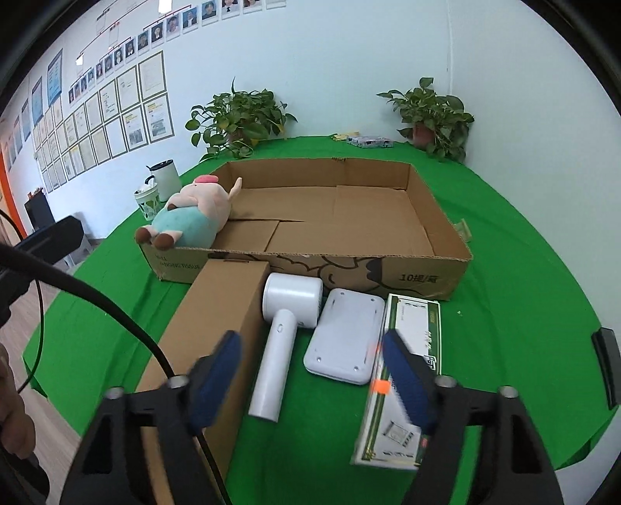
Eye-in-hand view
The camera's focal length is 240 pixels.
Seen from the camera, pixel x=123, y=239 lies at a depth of 454 mm.
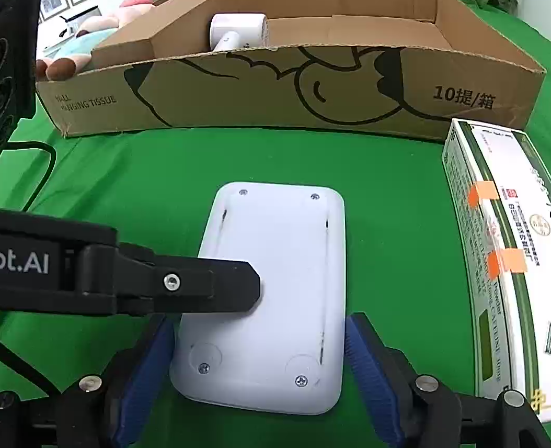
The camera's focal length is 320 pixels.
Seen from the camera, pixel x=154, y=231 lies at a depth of 190 mm.
